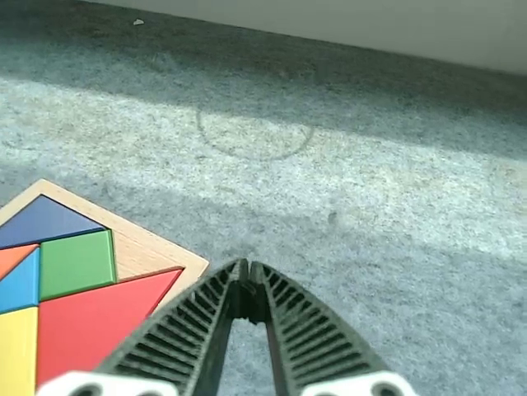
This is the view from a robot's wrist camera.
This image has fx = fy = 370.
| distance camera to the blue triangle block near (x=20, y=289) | 7.1 inches |
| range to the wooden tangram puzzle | 7.3 inches |
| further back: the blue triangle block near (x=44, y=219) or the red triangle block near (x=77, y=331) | the blue triangle block |
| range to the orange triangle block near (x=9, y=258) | 7.5 inches |
